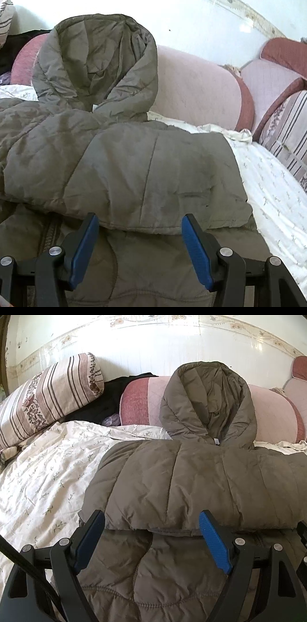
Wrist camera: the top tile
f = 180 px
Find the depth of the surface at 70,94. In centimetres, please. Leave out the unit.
31.1
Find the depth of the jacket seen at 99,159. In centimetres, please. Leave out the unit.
17.6
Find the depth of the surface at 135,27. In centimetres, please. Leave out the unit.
33.9
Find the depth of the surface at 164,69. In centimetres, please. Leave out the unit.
43.8
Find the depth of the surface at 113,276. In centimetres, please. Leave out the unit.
11.6
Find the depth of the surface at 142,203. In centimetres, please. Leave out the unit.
15.0
